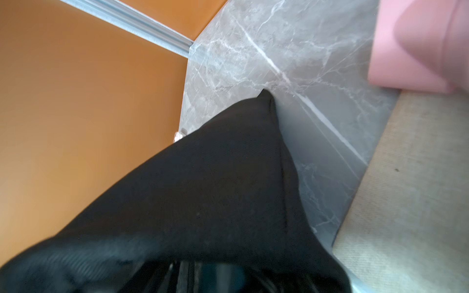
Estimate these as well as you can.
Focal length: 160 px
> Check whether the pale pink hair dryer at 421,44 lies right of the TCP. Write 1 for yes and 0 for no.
1
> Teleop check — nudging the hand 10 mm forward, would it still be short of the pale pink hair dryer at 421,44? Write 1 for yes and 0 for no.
1
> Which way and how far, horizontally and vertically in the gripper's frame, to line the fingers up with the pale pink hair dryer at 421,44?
97 mm right, 92 mm up
